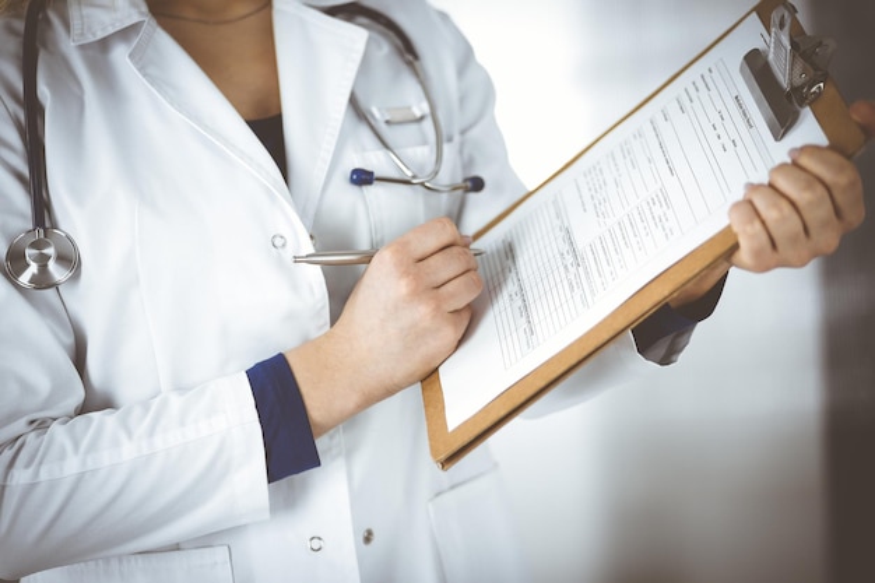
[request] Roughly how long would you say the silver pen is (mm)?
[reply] 118
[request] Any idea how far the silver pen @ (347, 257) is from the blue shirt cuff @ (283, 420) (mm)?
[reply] 109
